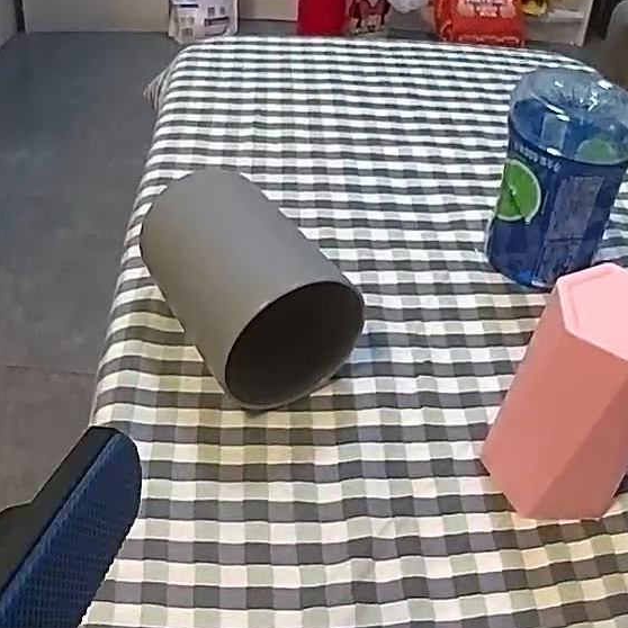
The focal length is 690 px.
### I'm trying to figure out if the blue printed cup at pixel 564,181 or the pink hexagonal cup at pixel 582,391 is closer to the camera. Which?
The pink hexagonal cup.

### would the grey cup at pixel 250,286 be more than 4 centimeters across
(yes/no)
Yes.

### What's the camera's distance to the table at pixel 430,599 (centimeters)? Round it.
24 centimeters.

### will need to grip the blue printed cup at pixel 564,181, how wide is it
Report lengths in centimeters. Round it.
6 centimeters.

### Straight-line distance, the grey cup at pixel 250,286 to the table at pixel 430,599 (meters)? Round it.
0.14 meters.

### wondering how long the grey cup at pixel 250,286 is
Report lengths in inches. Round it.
5 inches.

